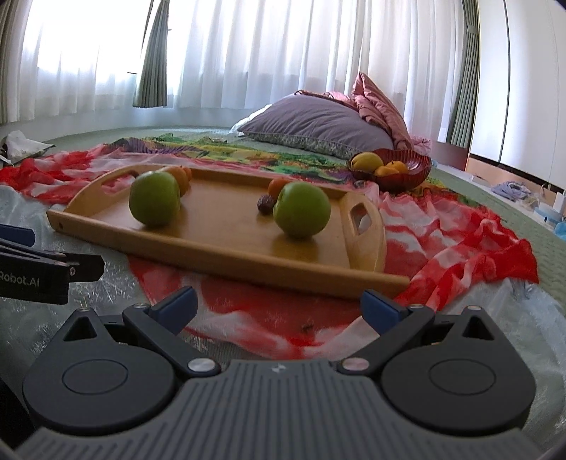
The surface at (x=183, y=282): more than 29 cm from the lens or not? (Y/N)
N
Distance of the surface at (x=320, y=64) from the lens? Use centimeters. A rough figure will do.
Its depth is about 146 cm.
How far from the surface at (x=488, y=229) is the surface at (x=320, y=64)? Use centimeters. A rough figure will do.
Close to 155 cm.
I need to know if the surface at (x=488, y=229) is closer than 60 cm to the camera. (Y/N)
Y
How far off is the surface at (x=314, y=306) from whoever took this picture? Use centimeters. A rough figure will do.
19 cm.
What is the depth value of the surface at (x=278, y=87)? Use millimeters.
Looks like 1571 mm.
